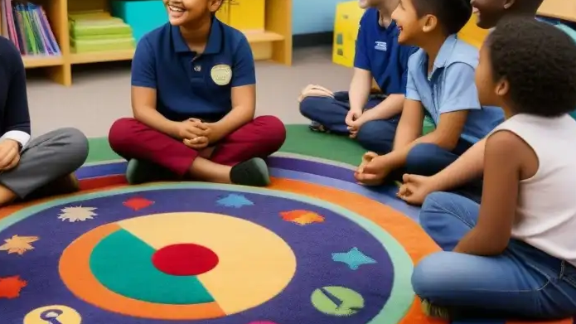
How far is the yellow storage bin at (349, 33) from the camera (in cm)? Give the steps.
Edge pixels: (353, 0), (339, 65)
Physical size: about 35.2 cm
Apparent size = sqrt((353 - 339)^2 + (65 - 0)^2) = 66 px
Focal length: about 870 px
Distance = focal length * physical size / apparent size = 870 * 35.2 / 66 = 464.0 cm
